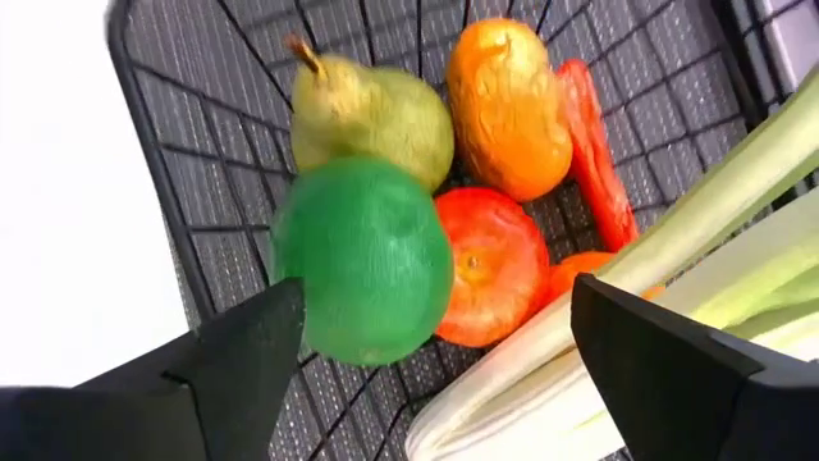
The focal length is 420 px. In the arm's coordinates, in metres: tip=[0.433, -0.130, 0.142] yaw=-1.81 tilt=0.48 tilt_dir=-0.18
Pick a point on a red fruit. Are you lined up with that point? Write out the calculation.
Red fruit: at (493, 261)
Spot straight below the gripper: (441, 294)
Error right in the image ~ 0.024 m
Error up in the image ~ 0.011 m
Image right, in the arm's axes = (cos(yaw), sin(yaw)) = (cos(-1.81), sin(-1.81)) = (-0.237, -0.972)
Image up, in the arm's axes = (-sin(yaw), cos(yaw)) = (0.972, -0.237)
Move = error right * image right + error up * image up = 0.024 * (-0.237, -0.972) + 0.011 * (0.972, -0.237) = (0.005, -0.026) m
Target = tip + move = (0.433, -0.130) + (0.005, -0.026) = (0.438, -0.156) m
Length of the move = sqrt(0.005**2 + (-0.026)**2) = 0.026 m
Lined up (within 0.02 m)? 0.026 >= 0.02, so no
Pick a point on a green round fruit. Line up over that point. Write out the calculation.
Green round fruit: at (365, 258)
Spot straight below the gripper: (441, 294)
Error right in the image ~ -0.023 m
Error up in the image ~ 0.011 m
Image right, in the arm's axes = (cos(yaw), sin(yaw)) = (cos(-1.81), sin(-1.81)) = (-0.237, -0.972)
Image up, in the arm's axes = (-sin(yaw), cos(yaw)) = (0.972, -0.237)
Move = error right * image right + error up * image up = -0.023 * (-0.237, -0.972) + 0.011 * (0.972, -0.237) = (0.016, 0.020) m
Target = tip + move = (0.433, -0.130) + (0.016, 0.020) = (0.449, -0.110) m
Length of the move = sqrt(0.016**2 + 0.020**2) = 0.026 m
Already lined up (within 0.02 m)? 0.026 >= 0.02, so no
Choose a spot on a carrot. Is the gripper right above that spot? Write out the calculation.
Carrot: at (595, 154)
Spot straight below the gripper: (441, 294)
Error right in the image ~ 0.085 m
Error up in the image ~ 0.069 m
Image right, in the arm's axes = (cos(yaw), sin(yaw)) = (cos(-1.81), sin(-1.81)) = (-0.237, -0.972)
Image up, in the arm's axes = (-sin(yaw), cos(yaw)) = (0.972, -0.237)
Move = error right * image right + error up * image up = 0.085 * (-0.237, -0.972) + 0.069 * (0.972, -0.237) = (0.047, -0.099) m
Target = tip + move = (0.433, -0.130) + (0.047, -0.099) = (0.480, -0.229) m
Length of the move = sqrt(0.047**2 + (-0.099)**2) = 0.110 m
Lined up (within 0.02 m)? 0.110 >= 0.02, so no
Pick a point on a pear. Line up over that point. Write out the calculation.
Pear: at (373, 108)
Spot straight below the gripper: (441, 294)
Error right in the image ~ -0.026 m
Error up in the image ~ 0.072 m
Image right, in the arm's axes = (cos(yaw), sin(yaw)) = (cos(-1.81), sin(-1.81)) = (-0.237, -0.972)
Image up, in the arm's axes = (-sin(yaw), cos(yaw)) = (0.972, -0.237)
Move = error right * image right + error up * image up = -0.026 * (-0.237, -0.972) + 0.072 * (0.972, -0.237) = (0.076, 0.008) m
Target = tip + move = (0.433, -0.130) + (0.076, 0.008) = (0.509, -0.122) m
Length of the move = sqrt(0.076**2 + 0.008**2) = 0.076 m
Already lined up (within 0.02 m)? 0.076 >= 0.02, so no
